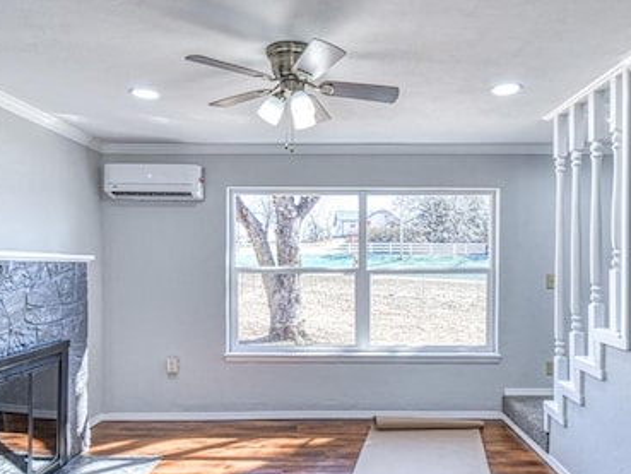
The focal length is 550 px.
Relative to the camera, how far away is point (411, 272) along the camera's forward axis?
15.1ft

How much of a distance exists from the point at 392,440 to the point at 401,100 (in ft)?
7.81

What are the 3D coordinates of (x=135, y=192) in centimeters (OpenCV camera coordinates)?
(-141, -34, 446)

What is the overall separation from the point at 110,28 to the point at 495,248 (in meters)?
3.32

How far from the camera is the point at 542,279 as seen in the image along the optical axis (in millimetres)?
4406

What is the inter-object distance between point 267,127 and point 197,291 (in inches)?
58.6

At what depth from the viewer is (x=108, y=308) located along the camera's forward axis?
4576mm

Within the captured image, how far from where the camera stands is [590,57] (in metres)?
2.55

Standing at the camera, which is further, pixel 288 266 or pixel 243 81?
pixel 288 266

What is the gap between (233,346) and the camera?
4597mm

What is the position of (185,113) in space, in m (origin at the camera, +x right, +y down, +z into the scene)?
(-0.83, -0.78, 3.64)

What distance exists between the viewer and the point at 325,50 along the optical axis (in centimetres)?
203

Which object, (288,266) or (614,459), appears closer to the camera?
(614,459)

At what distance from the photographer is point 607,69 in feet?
8.82

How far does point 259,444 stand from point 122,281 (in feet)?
5.78

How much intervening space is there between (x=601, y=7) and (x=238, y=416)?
12.4 feet

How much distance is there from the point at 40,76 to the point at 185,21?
1159 mm

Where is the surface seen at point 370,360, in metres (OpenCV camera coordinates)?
(0.46, 1.02, 4.47)

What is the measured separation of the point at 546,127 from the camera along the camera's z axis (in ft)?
12.7

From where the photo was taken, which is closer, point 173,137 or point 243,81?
point 243,81

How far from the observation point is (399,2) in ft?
6.71
